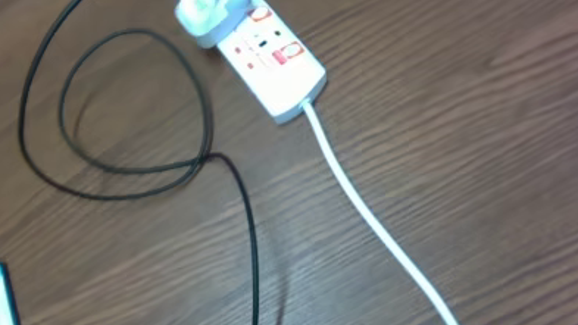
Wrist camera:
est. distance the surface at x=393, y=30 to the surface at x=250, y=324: 12.0 inches.
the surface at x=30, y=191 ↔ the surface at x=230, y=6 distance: 11.3 inches.
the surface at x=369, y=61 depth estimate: 18.8 inches.
